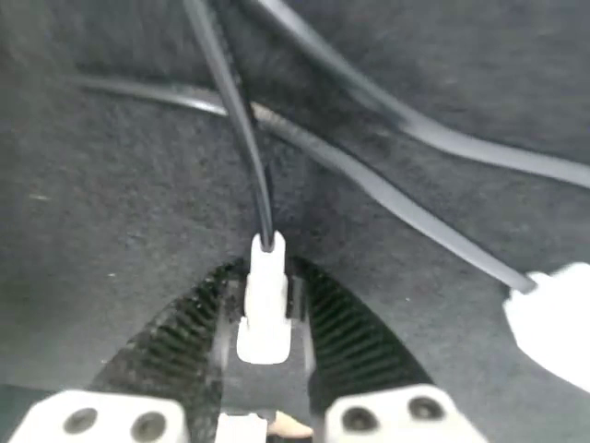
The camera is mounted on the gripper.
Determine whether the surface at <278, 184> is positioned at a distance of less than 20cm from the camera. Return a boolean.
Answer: true
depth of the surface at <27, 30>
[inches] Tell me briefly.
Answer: The camera sees the surface at <27, 30> at a depth of 3.3in.
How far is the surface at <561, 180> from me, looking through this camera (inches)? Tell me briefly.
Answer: The z-distance from the camera to the surface at <561, 180> is 3.8in.
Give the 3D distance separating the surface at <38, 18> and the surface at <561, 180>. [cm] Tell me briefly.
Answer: A string stretched from the surface at <38, 18> to the surface at <561, 180> would measure 11.6cm.
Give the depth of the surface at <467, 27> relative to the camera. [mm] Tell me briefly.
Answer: The surface at <467, 27> sits 76mm from the camera.
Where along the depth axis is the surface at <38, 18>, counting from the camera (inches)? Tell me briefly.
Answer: In camera coordinates, the surface at <38, 18> has a depth of 3.2in.
